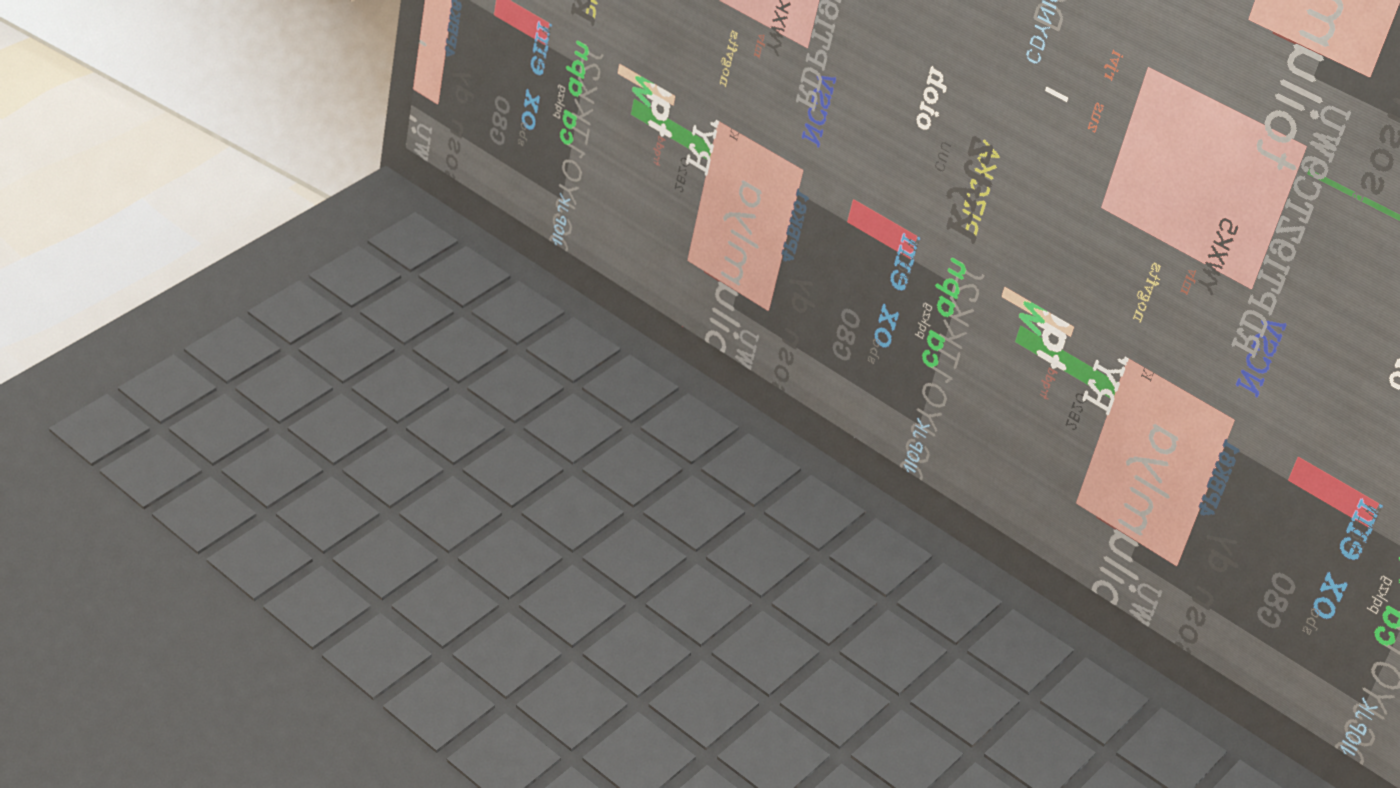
Prompt: farther from camera: point column 626, row 81 or point column 78, row 735?
Response: Point column 626, row 81.

Prompt: Can you tell how far point column 997, row 167 is from the camera? Answer in mm.
Response: 448 mm.

Prompt: Taking point column 1315, row 233 as the closer one, how much farther is point column 736, row 291? Answer in mm.
Response: 101 mm.

Prompt: Depth reading at point column 756, row 30? Answer in mm.
Response: 479 mm.

